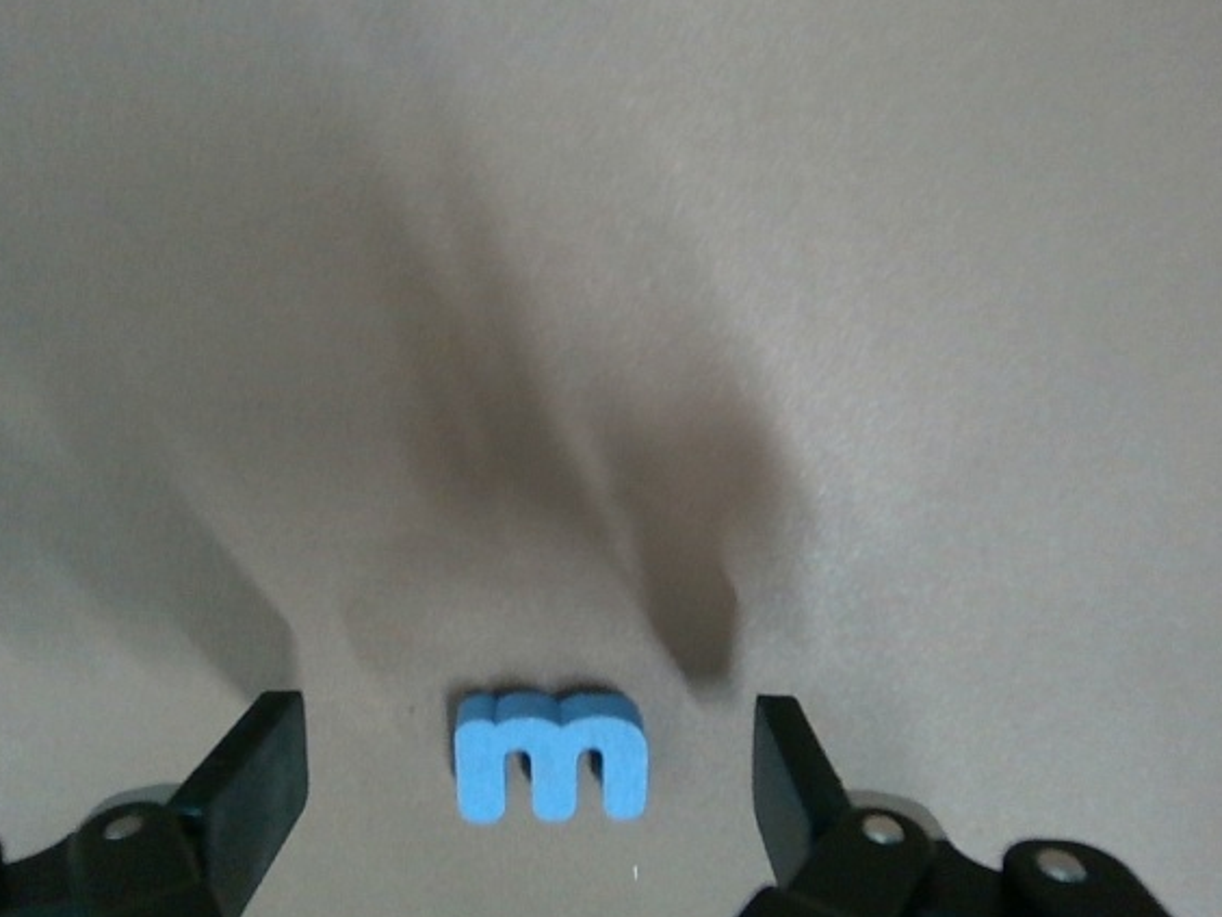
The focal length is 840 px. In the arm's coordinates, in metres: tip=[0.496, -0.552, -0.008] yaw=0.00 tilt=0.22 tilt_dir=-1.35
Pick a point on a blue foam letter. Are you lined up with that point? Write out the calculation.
Blue foam letter: at (553, 729)
Going straight down, the gripper lands at: (528, 751)
Gap right in the image ≈ 0.006 m
Gap up in the image ≈ 0.012 m
Image right, in the arm's axes = (cos(yaw), sin(yaw)) = (cos(0.00), sin(0.00)) = (1.000, 0.000)
Image up, in the arm's axes = (-sin(yaw), cos(yaw)) = (0.000, 1.000)
Move = gap right × image right + gap up × image up = 0.006 × (1.000, 0.000) + 0.012 × (0.000, 1.000) = (0.006, 0.012) m
Goal = tip + move = (0.496, -0.552) + (0.006, 0.012) = (0.502, -0.540) m
Distance to move = √(0.006² + 0.012²) = 0.013 m
Lined up (within 0.02 m)? 0.013 < 0.02, so yes
